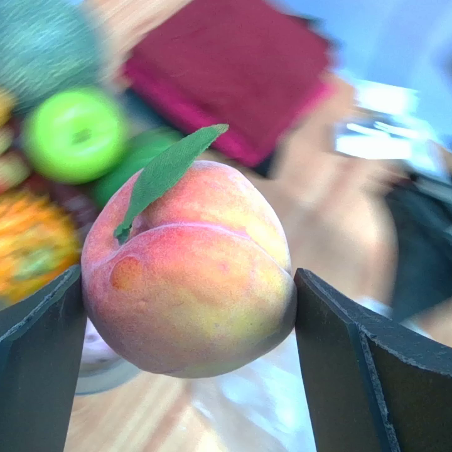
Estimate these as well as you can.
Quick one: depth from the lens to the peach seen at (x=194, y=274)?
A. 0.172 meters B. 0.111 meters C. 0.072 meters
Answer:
B.
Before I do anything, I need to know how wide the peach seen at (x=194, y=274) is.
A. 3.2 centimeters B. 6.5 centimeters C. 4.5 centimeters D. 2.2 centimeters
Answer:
B.
